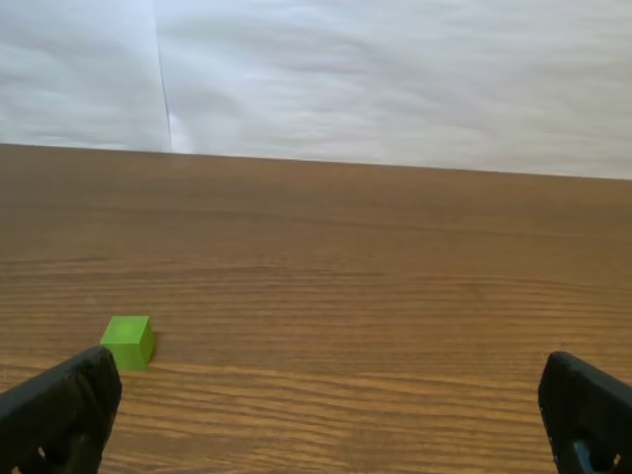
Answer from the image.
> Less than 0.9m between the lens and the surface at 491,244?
yes
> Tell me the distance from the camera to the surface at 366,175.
0.602m
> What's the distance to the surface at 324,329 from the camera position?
0.347m
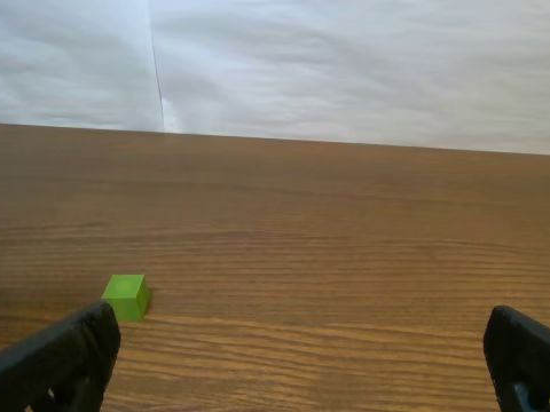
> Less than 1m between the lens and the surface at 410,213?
yes
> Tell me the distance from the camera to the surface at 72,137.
0.625m
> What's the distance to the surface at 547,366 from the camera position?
0.071m
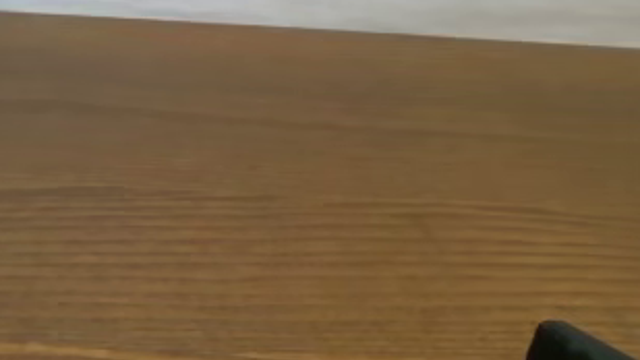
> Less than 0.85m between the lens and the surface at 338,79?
yes
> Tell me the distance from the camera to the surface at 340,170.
0.454m
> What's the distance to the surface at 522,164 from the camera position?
0.497m
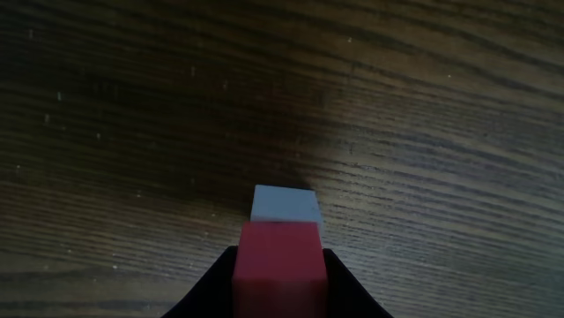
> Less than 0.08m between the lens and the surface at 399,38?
no
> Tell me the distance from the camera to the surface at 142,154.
0.118m
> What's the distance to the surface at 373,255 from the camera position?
0.135m
